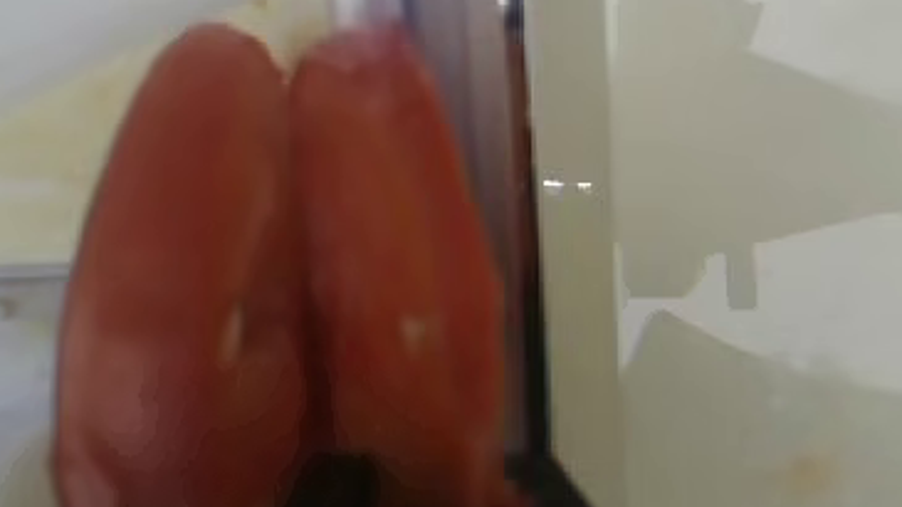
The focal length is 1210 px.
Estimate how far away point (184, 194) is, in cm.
10.7
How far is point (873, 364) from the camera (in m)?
0.153
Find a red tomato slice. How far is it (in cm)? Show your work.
Location: (181, 357)
Opposite edges: (63, 326), (304, 341)
Apparent size = √((304 − 63)² + (341 − 326)²) = 241 px
Physical size ≈ 2.2 cm
Distance = focal length × physical size ÷ apparent size = 1210 × 2.2 ÷ 241 = 11.0 cm
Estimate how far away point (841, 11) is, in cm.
13.9
